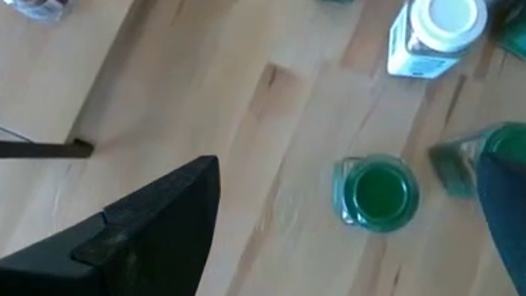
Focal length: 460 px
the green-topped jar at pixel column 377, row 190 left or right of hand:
right
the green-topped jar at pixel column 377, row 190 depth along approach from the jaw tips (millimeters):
133
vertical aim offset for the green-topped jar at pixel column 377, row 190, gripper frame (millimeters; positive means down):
+88
